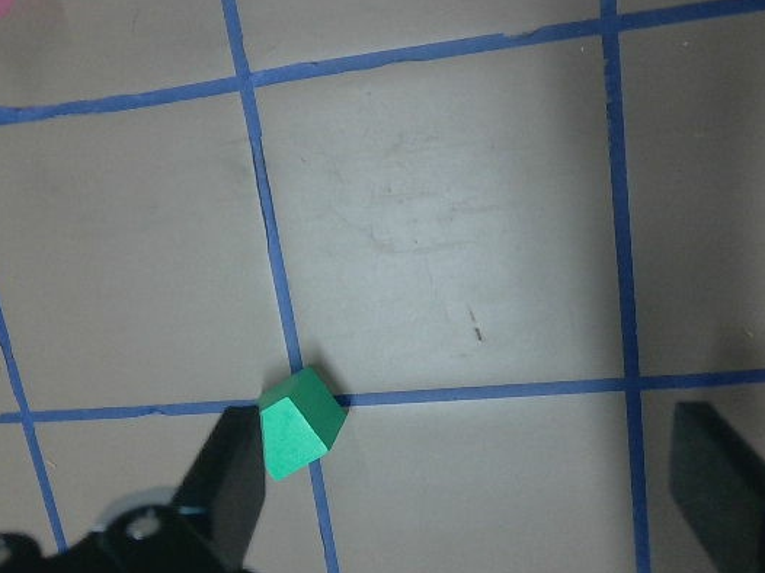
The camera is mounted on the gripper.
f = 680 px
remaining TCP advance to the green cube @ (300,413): 27.3 centimeters.
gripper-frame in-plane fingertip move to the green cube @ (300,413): Left by 9.5 centimeters, down by 12.9 centimeters.
